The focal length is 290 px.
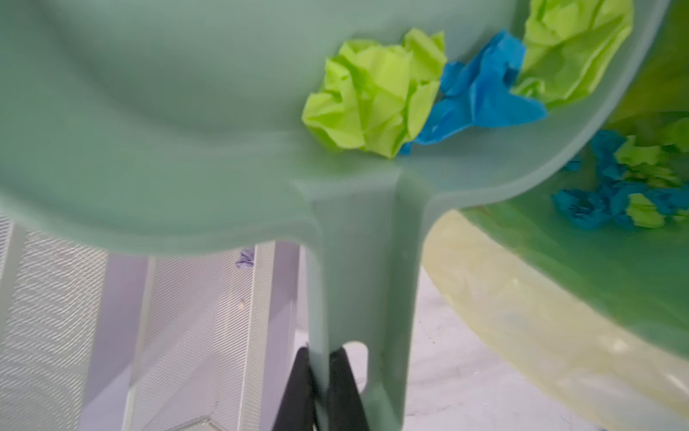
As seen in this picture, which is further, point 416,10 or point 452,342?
point 452,342

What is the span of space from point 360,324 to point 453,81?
0.074 m

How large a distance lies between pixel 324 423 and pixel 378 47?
9.4 cm

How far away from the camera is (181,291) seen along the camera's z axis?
35.4 cm

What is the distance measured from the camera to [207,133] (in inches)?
2.76

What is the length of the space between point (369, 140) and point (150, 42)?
0.182 feet

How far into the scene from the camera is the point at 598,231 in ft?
0.882

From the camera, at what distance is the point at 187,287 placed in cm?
36.1

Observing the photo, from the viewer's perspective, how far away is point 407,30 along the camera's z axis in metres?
0.082

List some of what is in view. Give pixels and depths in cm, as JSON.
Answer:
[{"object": "pale green dustpan", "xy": [140, 77], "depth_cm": 5.8}]

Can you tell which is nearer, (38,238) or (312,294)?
(312,294)

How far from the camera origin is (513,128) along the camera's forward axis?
0.093 meters

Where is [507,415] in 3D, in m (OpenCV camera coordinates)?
(0.160, 0.184, 0.314)

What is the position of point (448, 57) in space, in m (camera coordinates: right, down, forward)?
(0.032, -0.046, 0.091)

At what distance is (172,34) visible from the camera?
0.058 meters

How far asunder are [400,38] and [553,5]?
45mm

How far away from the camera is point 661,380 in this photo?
0.280 ft

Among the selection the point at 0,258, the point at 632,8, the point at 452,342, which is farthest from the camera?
the point at 452,342
